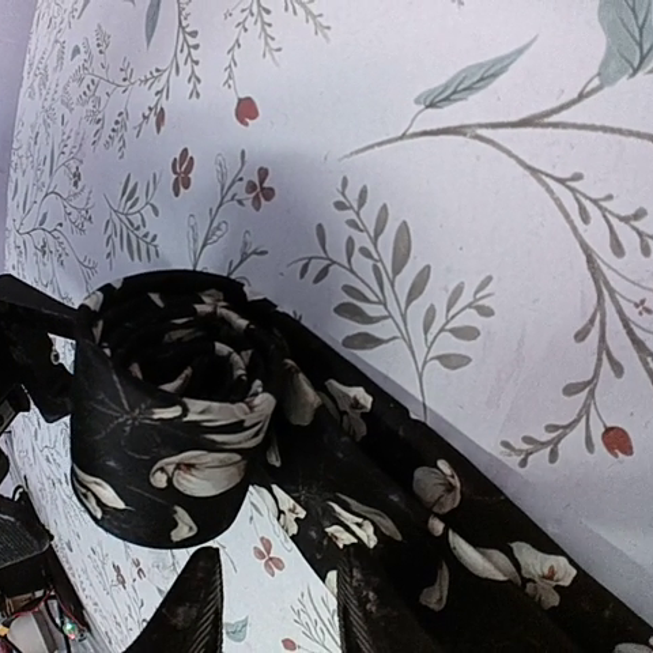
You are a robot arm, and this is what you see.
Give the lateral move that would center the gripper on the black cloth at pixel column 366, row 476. Something like 1.9 cm right.
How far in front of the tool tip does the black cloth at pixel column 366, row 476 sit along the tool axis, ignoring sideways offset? Roughly 1.1 cm ahead of the tips.
